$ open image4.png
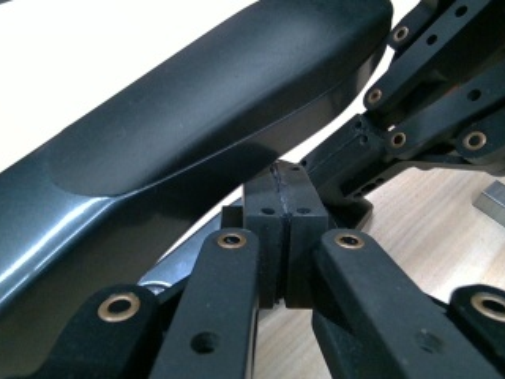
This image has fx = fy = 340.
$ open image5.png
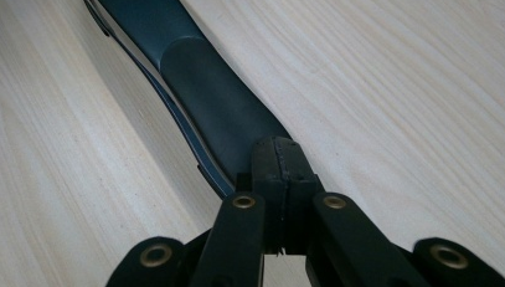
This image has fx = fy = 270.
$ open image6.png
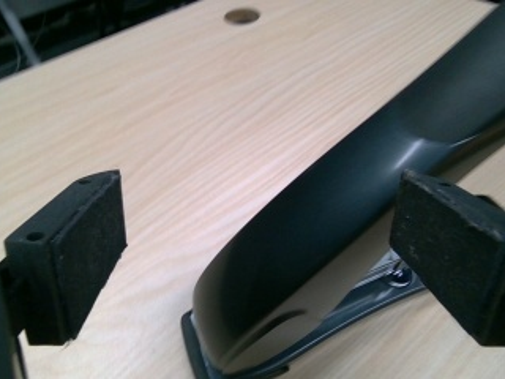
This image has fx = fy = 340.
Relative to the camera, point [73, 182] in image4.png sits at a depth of 6.6cm.
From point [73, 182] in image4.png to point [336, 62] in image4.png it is 6.2cm.
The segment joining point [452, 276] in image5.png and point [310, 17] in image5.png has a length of 21.2cm.
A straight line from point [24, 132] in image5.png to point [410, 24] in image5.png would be 30.7cm long.
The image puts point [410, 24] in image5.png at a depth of 22.1cm.
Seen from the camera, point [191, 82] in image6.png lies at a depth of 37.3cm.
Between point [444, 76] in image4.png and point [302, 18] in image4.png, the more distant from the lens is point [444, 76] in image4.png.
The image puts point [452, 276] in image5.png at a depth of 5.3cm.
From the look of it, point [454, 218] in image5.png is 18.1cm from the camera.
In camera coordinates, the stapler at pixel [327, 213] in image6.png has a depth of 12.3cm.
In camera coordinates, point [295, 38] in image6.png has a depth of 42.7cm.
